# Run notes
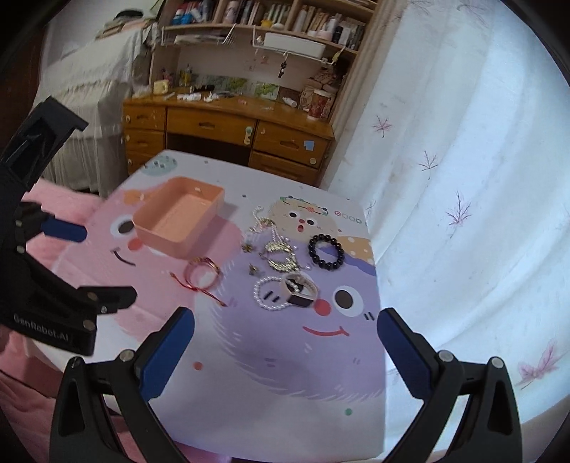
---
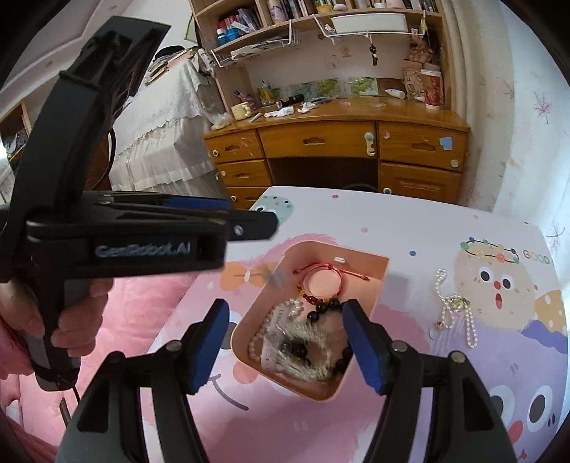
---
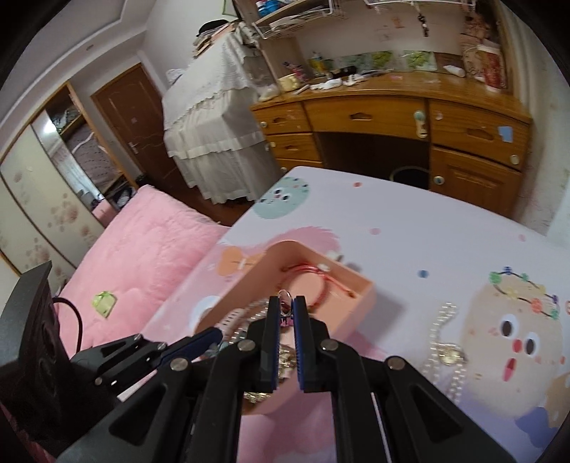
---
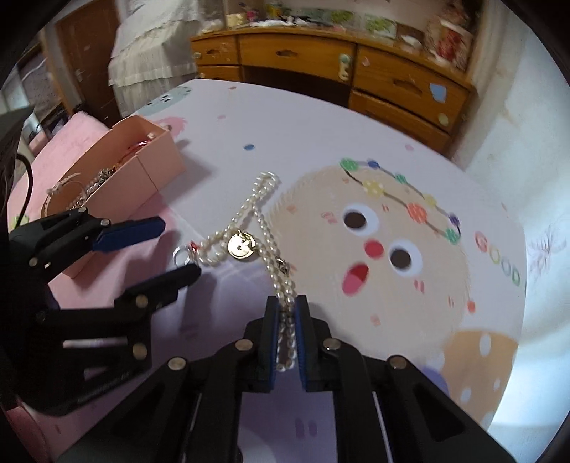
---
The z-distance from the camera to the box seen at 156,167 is 163 millimeters.
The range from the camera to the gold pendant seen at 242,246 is 150 millimeters.
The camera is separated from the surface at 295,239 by 152 millimeters.
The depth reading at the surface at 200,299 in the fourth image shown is 133 millimeters.
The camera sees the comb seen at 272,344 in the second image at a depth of 194 millimeters.
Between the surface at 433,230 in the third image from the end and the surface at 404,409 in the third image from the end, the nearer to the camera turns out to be the surface at 404,409 in the third image from the end.
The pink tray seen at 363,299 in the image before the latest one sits 182 millimeters from the camera.
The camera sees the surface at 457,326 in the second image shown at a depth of 192 millimeters.
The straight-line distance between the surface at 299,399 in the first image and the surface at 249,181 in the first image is 518 millimeters.
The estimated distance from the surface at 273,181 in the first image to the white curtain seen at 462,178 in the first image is 482 millimeters.
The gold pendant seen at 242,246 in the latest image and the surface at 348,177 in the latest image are 108 millimeters apart.
